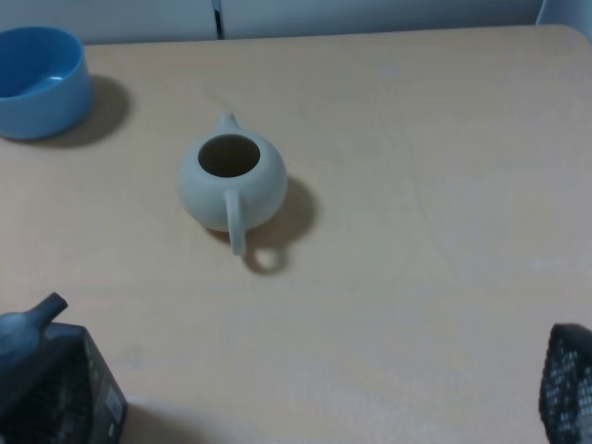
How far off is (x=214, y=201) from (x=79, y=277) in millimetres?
119

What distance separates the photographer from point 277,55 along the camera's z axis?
0.651 metres

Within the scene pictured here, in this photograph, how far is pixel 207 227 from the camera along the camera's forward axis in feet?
1.510

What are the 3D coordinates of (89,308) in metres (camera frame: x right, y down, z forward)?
(-0.148, 0.062, 0.428)

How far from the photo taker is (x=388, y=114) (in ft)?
1.903

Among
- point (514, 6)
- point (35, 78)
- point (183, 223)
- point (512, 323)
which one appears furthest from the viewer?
point (514, 6)

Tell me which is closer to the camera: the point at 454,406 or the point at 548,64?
the point at 454,406

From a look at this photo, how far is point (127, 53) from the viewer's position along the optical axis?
2.159ft

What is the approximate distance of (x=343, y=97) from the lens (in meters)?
0.599

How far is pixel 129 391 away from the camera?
0.385 meters

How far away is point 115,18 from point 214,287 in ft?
1.243

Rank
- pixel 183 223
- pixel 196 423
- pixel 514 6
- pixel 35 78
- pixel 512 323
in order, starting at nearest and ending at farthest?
pixel 196 423, pixel 512 323, pixel 183 223, pixel 35 78, pixel 514 6

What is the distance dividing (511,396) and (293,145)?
28.4cm

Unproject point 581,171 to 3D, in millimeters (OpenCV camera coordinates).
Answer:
(251, -44, 525)

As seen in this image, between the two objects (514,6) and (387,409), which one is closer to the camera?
(387,409)

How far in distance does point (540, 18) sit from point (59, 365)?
2.482 feet

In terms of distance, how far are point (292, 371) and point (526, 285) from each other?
18.8 cm

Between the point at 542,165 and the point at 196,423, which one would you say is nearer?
the point at 196,423

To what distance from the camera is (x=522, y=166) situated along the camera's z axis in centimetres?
52.9

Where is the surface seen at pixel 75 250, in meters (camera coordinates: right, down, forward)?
(-0.171, 0.022, 0.464)

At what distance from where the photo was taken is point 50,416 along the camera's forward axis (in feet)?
0.308

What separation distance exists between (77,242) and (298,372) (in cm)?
20.6

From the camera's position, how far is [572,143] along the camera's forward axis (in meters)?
0.549
